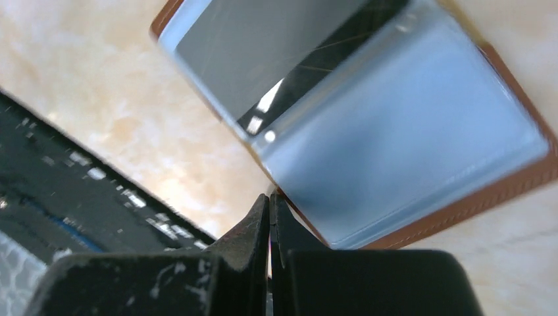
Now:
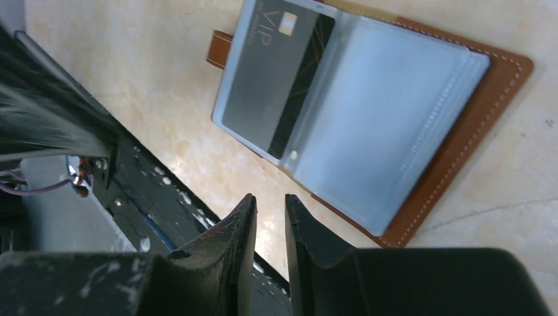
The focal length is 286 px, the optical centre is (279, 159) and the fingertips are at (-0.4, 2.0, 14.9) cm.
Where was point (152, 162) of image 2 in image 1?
[65, 146]
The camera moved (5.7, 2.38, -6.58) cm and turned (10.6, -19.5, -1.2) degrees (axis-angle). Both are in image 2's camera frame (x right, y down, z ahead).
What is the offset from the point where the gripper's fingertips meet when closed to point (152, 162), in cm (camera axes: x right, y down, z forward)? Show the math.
Same point in image 1: (65, 146)
Lens distortion: small
Corrected for the turn = (65, 146) rotated by (-10.6, 19.5, 1.2) degrees = (189, 195)
Shift in x = 189 - 152 = 37 px
Pixels from centre = 189 - 279 = -90 px
Depth = (focal length * move right - pixels from centre * move ahead) / shift = (286 * 5.7 - (-90) * (-6.58)) / 37 = (1630.2 - 592.2) / 37 = 1038 / 37 = 28.1 cm
Right of the camera = (x - centre x) * depth / focal length = (152 - 279) * 28.1 / 286 = -12.5 cm
Down from the camera = (y - centre y) * depth / focal length = (162 - 159) * 28.1 / 286 = 0.3 cm
Offset = (right, down, depth) - fingertips = (-12.5, 0.3, 28.1) - (-0.4, 2.0, 14.9) = (-12.1, -1.7, 13.2) cm
Between the fingers? no
